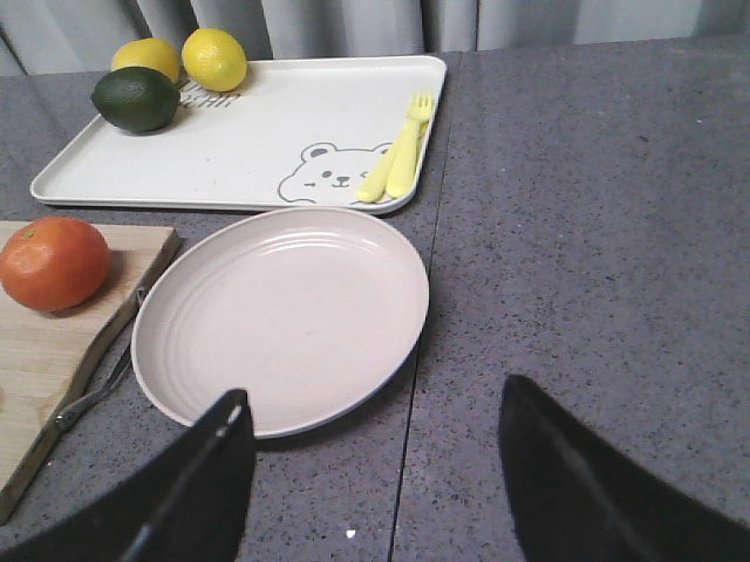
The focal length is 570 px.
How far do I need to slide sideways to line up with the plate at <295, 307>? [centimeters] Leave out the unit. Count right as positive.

-5.5

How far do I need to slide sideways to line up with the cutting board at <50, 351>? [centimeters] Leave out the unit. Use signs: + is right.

-22.1

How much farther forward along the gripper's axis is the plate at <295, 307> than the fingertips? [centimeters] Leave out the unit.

27.4

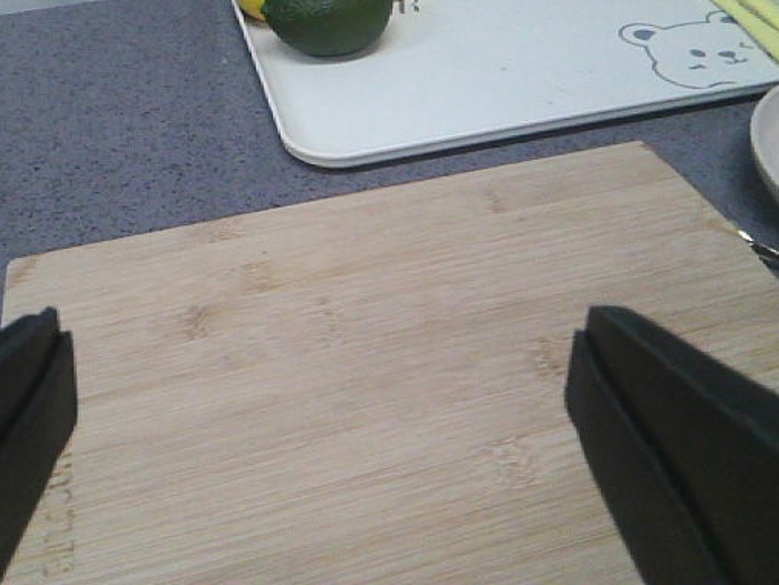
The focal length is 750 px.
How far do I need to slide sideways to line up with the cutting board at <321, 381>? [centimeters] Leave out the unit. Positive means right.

0.3

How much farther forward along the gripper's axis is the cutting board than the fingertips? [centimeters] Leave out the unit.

14.4

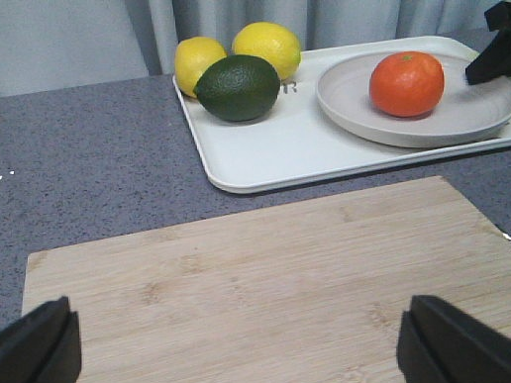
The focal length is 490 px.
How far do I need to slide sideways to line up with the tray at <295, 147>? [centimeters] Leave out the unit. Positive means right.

5.9

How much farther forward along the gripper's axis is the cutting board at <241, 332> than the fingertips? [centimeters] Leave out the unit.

14.5

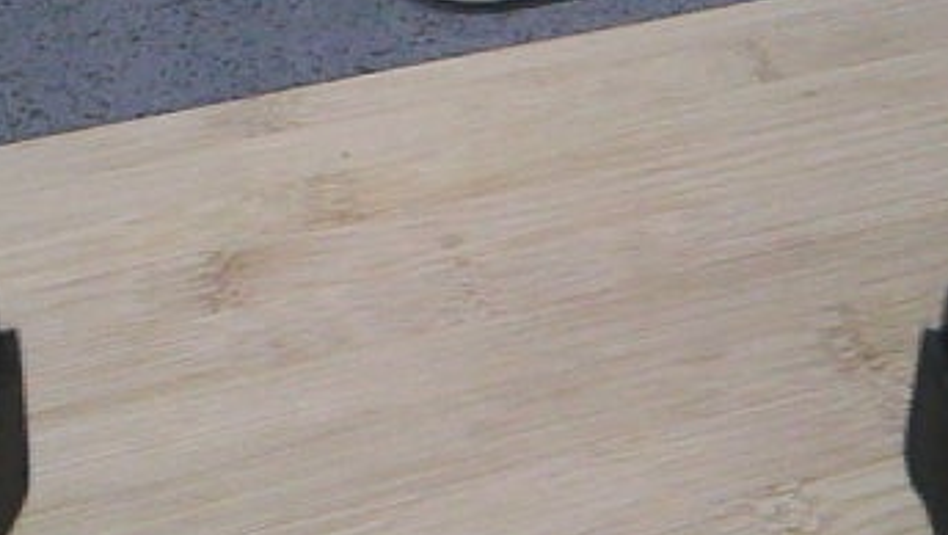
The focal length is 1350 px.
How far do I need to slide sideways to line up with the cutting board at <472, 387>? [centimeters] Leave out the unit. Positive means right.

0.4

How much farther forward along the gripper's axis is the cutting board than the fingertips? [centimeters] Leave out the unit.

14.5

